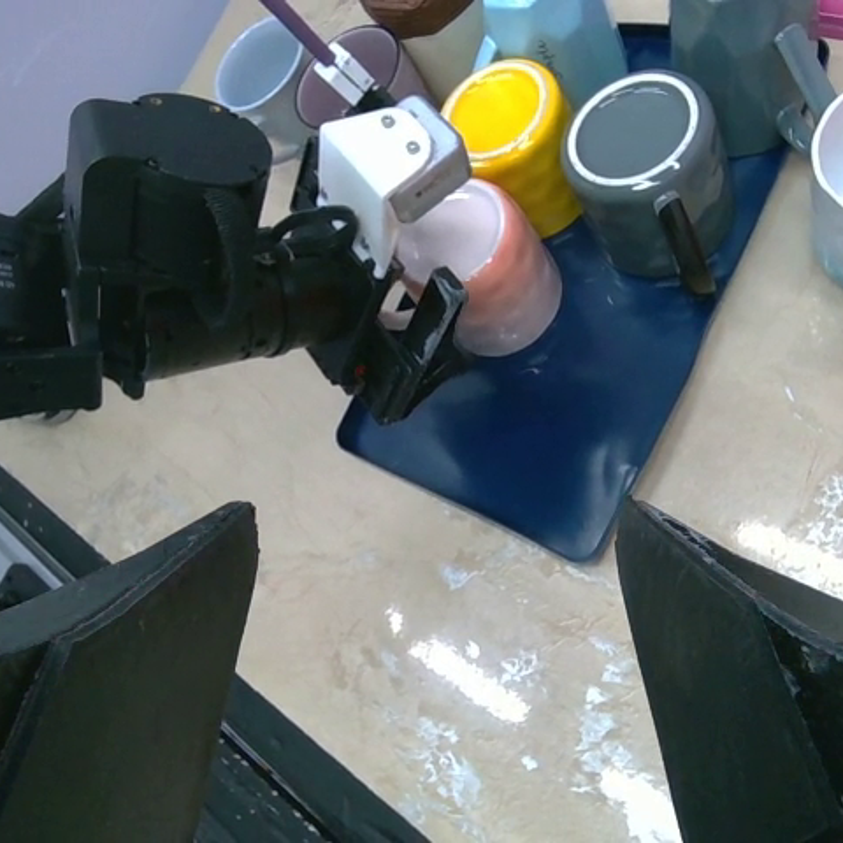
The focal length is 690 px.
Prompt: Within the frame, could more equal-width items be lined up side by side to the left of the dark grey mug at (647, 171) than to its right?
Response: Yes.

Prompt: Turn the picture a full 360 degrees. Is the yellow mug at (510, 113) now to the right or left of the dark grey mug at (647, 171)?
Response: Left.

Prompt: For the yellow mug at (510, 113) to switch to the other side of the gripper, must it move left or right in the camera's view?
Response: Left.

